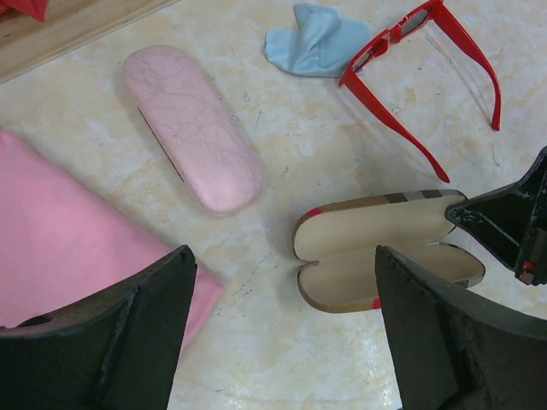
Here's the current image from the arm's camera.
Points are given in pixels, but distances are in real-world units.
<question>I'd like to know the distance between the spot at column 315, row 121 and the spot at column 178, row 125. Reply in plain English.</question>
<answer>That's roughly 135mm.</answer>
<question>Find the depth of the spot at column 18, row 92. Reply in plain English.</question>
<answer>The depth is 305mm.</answer>
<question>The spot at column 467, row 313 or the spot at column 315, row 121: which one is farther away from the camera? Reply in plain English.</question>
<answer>The spot at column 315, row 121 is deeper.</answer>
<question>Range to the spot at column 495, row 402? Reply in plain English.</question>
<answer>Roughly 64mm from the viewpoint.</answer>
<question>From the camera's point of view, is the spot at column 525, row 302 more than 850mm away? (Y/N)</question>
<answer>N</answer>
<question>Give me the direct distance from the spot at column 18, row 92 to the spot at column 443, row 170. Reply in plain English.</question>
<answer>I'd say 389mm.</answer>
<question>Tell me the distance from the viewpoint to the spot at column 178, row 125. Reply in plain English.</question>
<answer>Depth: 282mm.</answer>
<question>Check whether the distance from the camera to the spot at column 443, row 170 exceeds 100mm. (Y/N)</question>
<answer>Y</answer>
